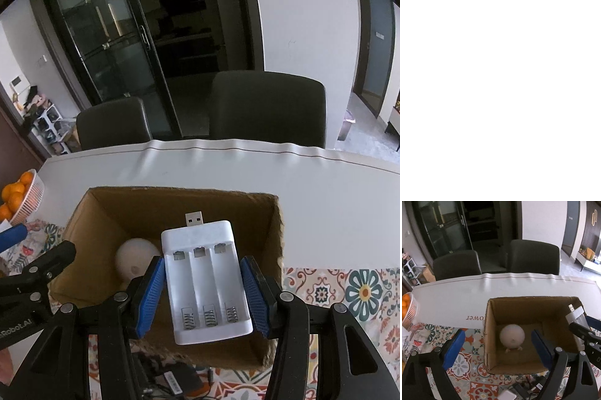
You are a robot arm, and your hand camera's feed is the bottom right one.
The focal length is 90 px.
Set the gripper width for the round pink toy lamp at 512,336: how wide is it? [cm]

approximately 7.4 centimeters

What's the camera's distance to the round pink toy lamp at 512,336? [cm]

approximately 25.0 centimeters

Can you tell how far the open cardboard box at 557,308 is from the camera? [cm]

approximately 22.5 centimeters

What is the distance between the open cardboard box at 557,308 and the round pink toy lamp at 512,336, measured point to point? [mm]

approximately 151 millimeters

